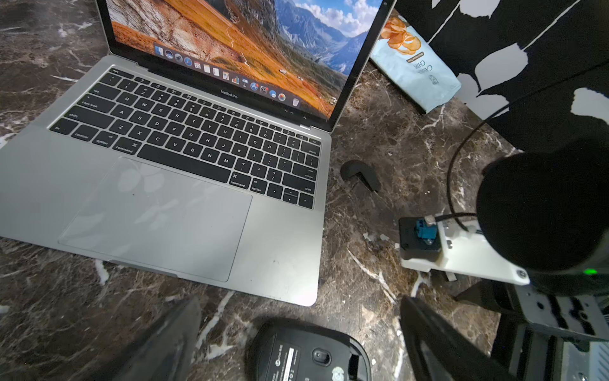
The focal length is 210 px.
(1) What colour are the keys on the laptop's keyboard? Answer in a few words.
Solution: Black
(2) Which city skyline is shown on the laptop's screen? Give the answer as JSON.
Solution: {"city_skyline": null, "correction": "The screen shows a mountain landscape, not a city skyline."}
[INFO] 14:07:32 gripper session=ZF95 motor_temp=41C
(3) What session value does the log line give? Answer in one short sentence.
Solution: The session value is ZF95.
(4) what depth is pixel (389, 326) at
I need it in cm. A rough figure will do.
Solution: 22 centimeters
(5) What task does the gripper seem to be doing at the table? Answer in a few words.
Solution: Reaching for a computer mouse
